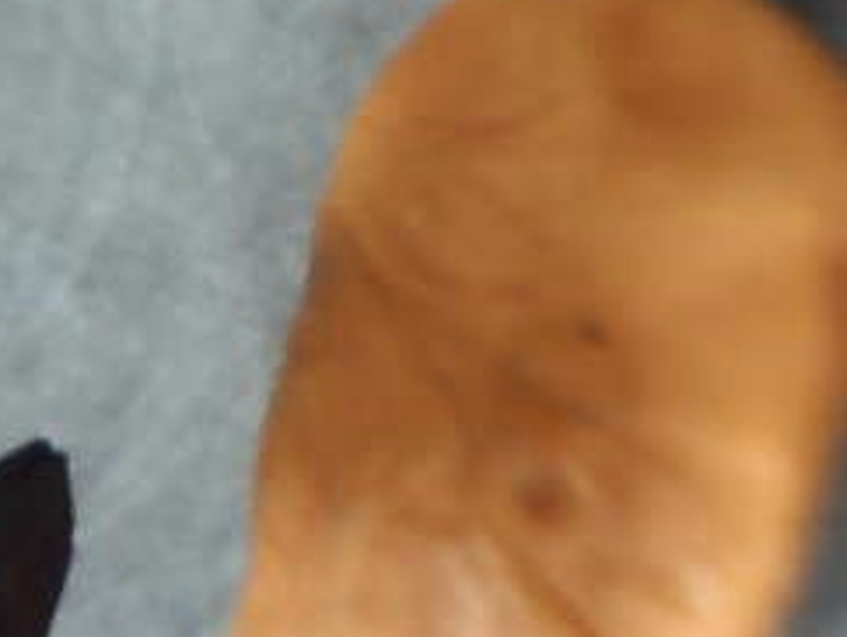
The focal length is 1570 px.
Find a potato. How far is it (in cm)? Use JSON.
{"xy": [561, 425], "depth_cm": 12.5}
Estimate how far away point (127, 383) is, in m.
0.19
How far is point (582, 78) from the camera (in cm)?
13.0
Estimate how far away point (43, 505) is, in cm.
11.9
